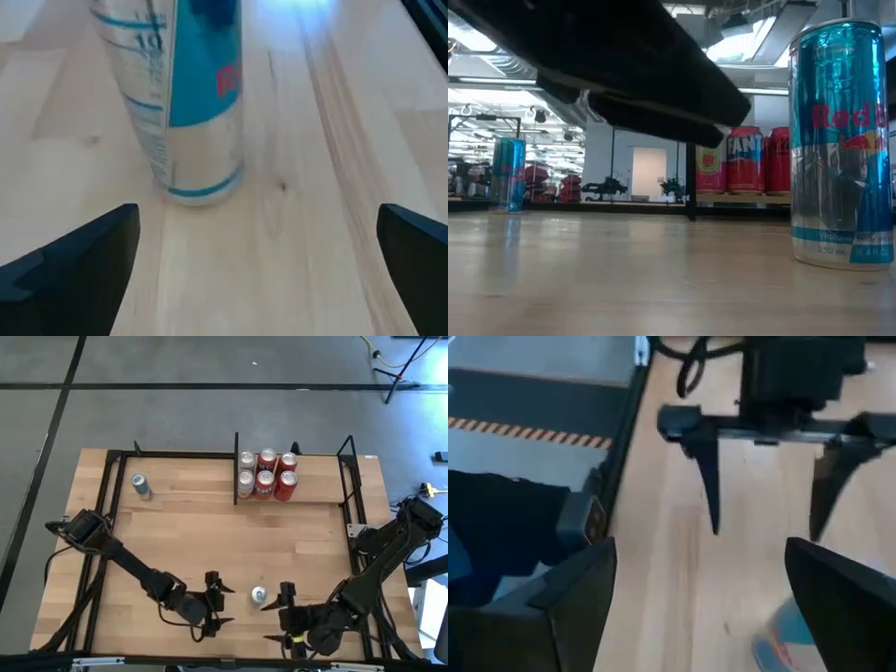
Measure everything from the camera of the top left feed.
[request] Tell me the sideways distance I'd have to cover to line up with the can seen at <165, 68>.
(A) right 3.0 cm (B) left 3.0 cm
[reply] B
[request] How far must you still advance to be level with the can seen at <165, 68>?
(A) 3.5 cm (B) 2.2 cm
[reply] A
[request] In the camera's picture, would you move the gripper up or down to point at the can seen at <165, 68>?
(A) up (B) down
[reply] A
